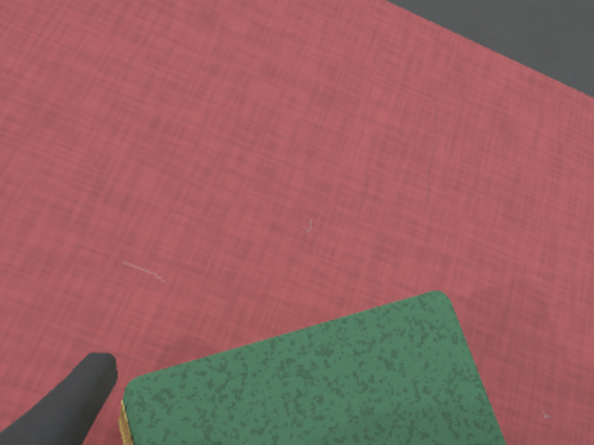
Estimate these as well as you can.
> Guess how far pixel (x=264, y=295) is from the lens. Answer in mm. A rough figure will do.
Around 172 millimeters
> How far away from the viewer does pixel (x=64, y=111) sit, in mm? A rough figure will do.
Around 177 millimeters
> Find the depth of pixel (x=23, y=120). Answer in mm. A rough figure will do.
Around 174 millimeters
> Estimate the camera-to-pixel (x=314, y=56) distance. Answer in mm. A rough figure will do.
Around 200 millimeters
